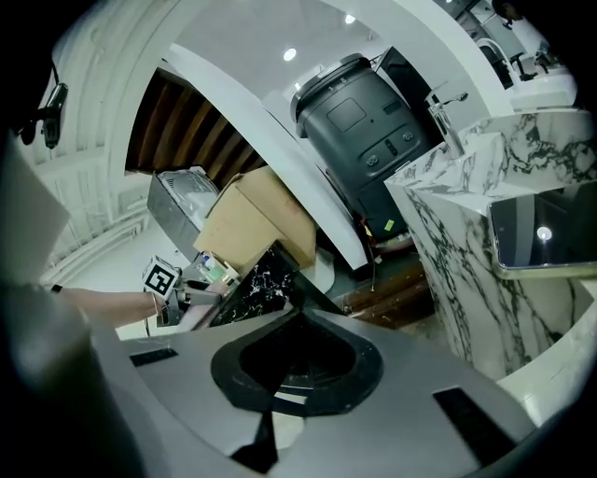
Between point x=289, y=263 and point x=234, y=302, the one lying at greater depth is point x=289, y=263.
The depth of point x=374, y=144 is 21.2 inches.
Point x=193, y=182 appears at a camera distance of 44.3 inches.
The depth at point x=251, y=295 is 13.2 inches.
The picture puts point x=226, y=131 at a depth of 55.8 inches.
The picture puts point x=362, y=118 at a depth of 19.6 inches.
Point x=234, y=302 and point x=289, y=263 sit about 10.8 inches from each other.
